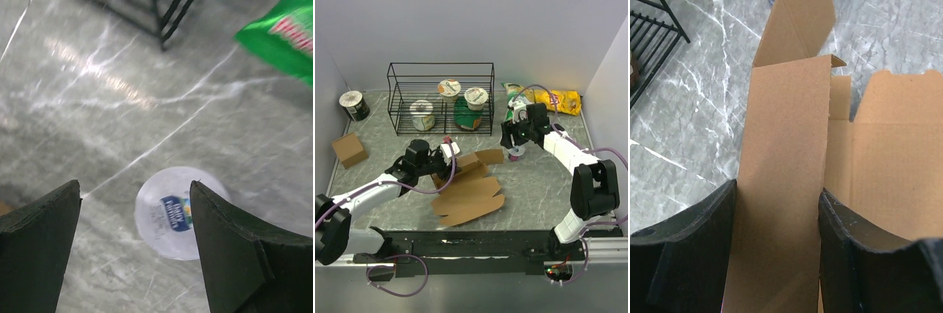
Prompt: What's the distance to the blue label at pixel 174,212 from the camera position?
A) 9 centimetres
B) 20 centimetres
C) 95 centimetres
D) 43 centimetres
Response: B) 20 centimetres

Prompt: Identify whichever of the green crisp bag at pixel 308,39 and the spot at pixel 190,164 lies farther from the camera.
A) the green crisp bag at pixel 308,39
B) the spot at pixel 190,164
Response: B) the spot at pixel 190,164

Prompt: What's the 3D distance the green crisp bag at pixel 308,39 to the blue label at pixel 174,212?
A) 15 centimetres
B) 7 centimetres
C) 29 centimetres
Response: A) 15 centimetres

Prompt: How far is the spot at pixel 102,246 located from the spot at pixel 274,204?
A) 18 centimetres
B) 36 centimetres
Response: A) 18 centimetres

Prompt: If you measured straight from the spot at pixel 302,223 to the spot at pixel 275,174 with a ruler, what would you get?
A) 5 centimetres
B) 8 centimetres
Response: A) 5 centimetres

